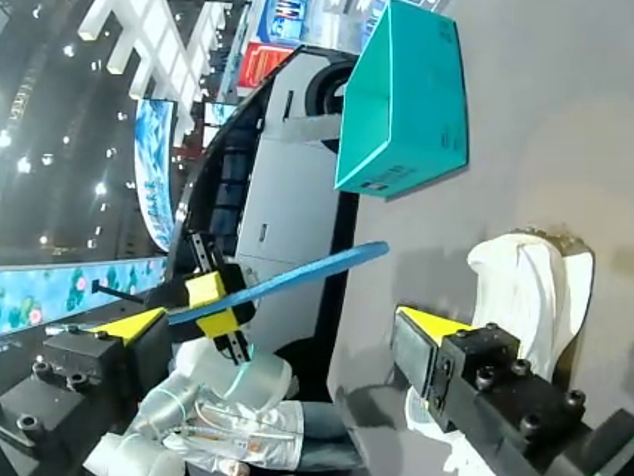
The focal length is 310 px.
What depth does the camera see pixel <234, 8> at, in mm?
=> Looks like 6318 millimetres.
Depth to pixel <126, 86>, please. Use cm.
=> I'd say 544.0 centimetres.
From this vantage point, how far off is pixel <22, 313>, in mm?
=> Depth: 3648 millimetres.
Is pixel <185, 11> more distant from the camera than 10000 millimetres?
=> No.
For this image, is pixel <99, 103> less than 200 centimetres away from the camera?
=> No.
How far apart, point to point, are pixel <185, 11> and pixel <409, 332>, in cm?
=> The distance is about 854.3 centimetres.
